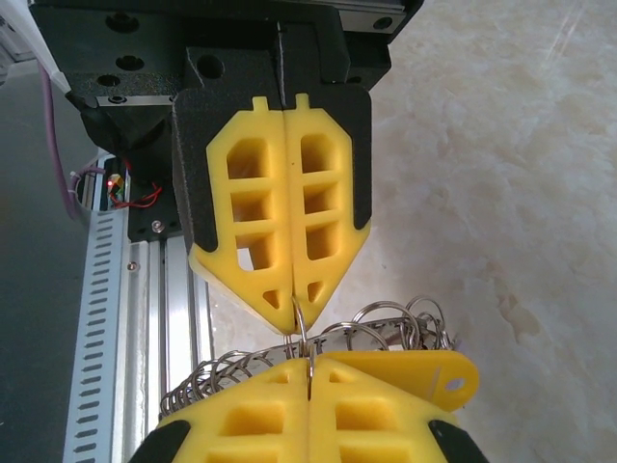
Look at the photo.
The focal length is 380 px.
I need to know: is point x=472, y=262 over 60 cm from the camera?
nope
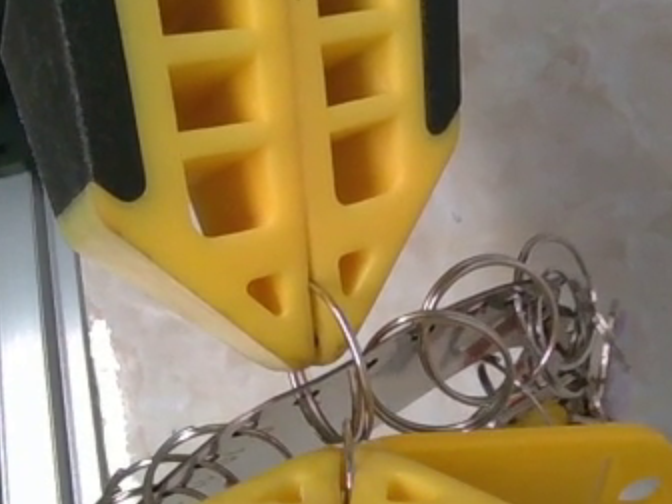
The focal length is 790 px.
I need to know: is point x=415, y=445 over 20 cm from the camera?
nope
